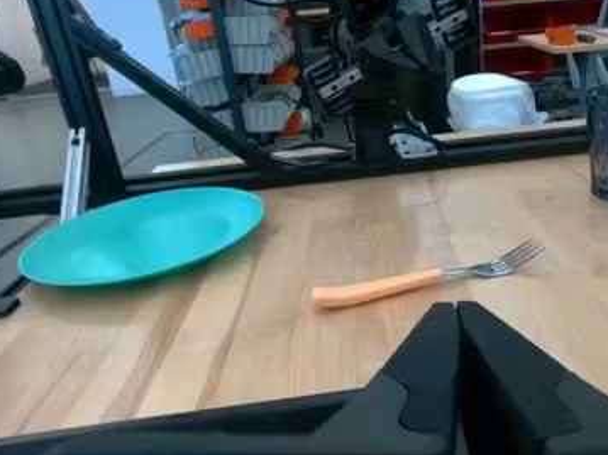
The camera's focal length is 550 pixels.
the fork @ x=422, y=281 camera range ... 0.438 m
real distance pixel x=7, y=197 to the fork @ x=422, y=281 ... 0.621 m
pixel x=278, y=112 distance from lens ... 2.869 m
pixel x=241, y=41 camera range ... 2.779 m
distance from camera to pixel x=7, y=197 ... 0.811 m
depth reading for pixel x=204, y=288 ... 0.508 m
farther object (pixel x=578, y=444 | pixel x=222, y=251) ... Pixel x=222, y=251
